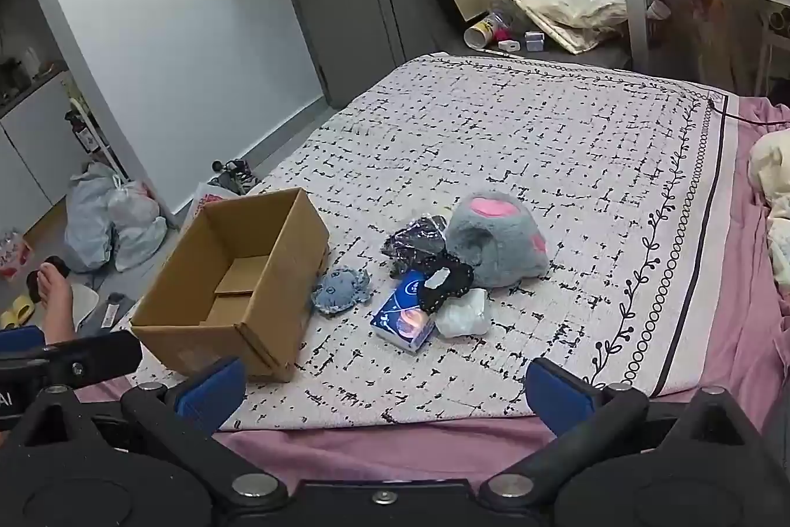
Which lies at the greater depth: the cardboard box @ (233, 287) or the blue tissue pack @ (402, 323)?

The cardboard box

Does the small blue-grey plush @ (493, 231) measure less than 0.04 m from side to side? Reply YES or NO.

NO

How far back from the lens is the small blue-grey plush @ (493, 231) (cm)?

37.1 cm

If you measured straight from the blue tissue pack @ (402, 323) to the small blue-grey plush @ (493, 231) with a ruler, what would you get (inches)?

4.5 in

